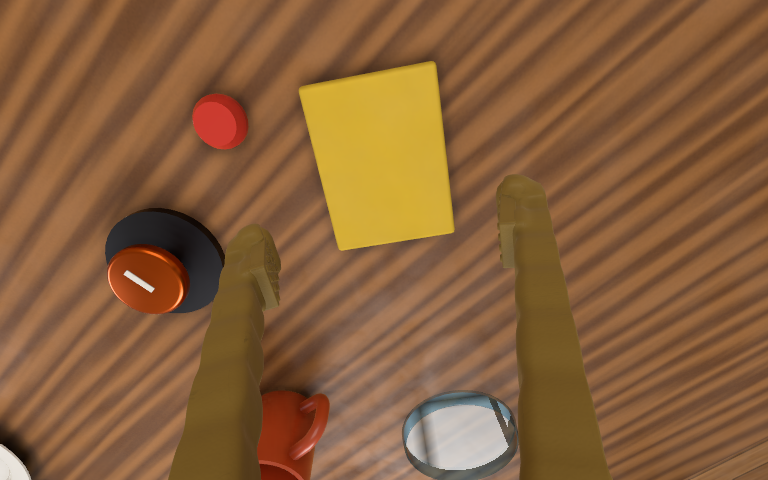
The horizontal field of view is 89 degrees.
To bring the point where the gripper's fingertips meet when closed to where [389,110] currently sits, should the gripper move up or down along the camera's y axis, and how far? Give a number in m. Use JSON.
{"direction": "up", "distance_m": 0.078}

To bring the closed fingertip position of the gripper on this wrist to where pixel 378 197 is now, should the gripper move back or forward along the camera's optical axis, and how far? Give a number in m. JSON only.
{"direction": "forward", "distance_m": 0.108}

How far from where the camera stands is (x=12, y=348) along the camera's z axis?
0.351 metres

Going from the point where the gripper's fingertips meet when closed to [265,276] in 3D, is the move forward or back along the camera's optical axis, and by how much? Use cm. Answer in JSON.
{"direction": "back", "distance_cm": 3.4}

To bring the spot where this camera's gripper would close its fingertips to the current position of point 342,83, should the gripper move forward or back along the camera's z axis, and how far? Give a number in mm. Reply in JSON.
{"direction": "forward", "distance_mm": 76}

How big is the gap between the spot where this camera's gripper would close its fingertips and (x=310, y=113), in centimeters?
12.3

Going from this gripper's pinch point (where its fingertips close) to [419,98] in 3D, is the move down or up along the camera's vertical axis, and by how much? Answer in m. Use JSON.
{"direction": "up", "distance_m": 0.085}

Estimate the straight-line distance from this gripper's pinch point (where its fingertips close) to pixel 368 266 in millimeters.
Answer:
144

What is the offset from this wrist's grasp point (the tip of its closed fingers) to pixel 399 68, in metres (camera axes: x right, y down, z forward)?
(0.010, -0.101, 0.073)

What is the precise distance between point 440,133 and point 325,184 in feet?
0.285

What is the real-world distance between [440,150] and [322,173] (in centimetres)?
8.3

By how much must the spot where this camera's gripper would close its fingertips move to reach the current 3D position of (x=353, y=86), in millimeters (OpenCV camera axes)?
(-19, -91, 77)

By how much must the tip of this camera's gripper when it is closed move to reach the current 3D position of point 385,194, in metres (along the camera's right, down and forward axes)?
(0.001, -0.026, 0.107)

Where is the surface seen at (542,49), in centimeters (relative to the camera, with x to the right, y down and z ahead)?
(10.0, -12.1, 24.8)

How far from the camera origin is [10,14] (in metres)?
0.242

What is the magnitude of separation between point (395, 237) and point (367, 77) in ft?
0.370

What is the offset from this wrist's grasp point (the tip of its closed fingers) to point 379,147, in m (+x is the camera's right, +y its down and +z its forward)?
(-0.003, -0.056, 0.093)

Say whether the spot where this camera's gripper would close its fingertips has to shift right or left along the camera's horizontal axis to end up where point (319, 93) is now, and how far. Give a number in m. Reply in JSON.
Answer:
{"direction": "left", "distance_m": 0.042}

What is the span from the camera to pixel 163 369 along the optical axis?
14.19 inches

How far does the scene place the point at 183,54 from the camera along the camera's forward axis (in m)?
0.250
